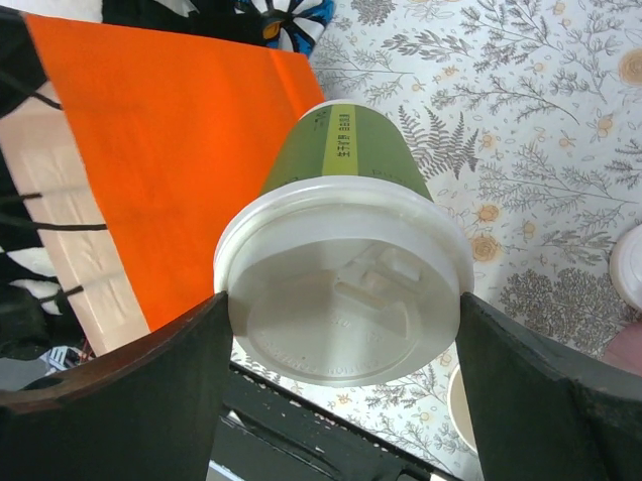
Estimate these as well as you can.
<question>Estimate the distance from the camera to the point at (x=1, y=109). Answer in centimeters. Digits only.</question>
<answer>27.7</answer>
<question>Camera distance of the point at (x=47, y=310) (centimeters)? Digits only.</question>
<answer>59.2</answer>
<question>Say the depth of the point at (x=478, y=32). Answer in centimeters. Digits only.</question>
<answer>49.2</answer>
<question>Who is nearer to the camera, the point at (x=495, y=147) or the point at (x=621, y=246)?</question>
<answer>point at (x=621, y=246)</answer>
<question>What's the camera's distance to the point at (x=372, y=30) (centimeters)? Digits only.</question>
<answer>54.2</answer>
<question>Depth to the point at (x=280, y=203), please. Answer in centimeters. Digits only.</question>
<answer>12.6</answer>
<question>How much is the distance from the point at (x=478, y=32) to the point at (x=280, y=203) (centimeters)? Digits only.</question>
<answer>47.3</answer>
